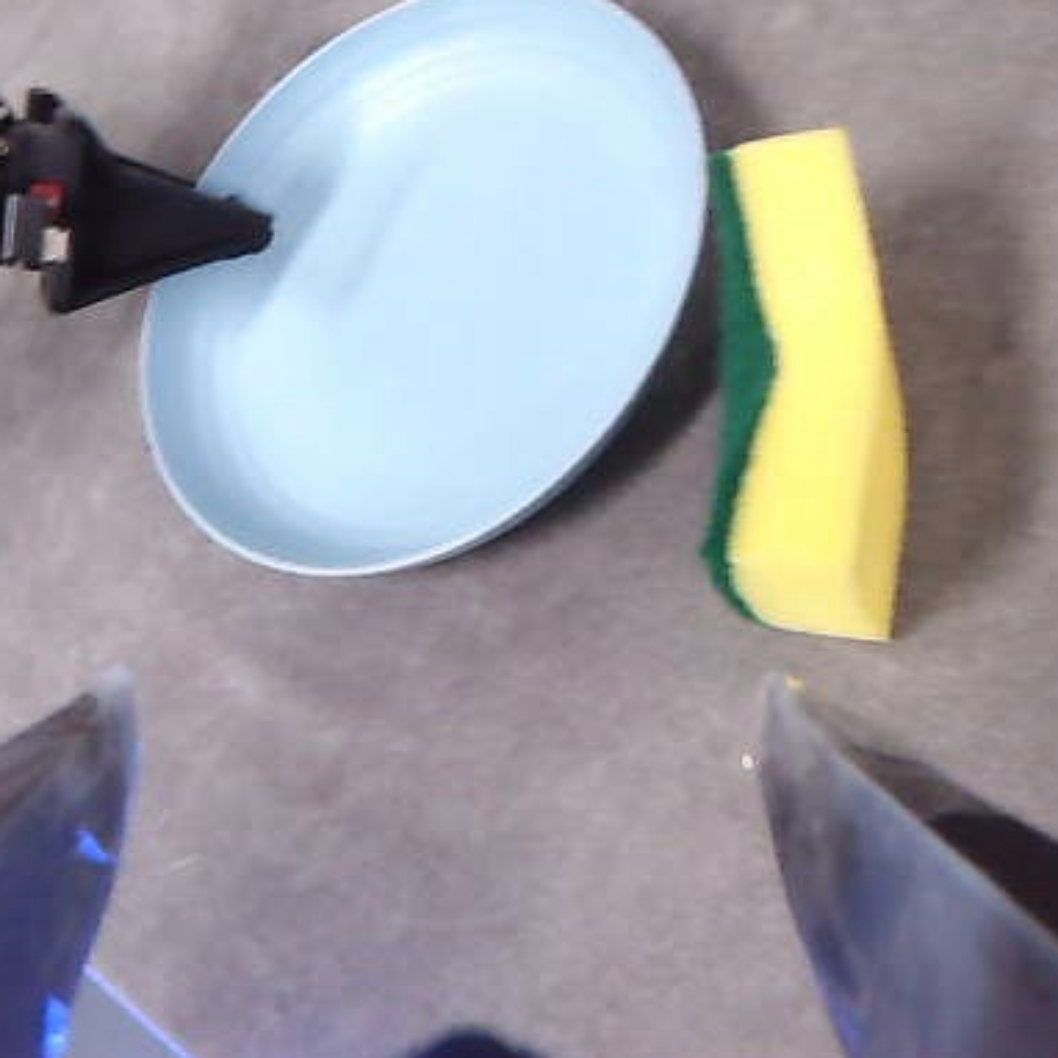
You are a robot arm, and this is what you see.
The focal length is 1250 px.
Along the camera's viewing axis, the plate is 40.0 cm out.
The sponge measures 3.6 cm across.
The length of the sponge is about 10.9 cm.
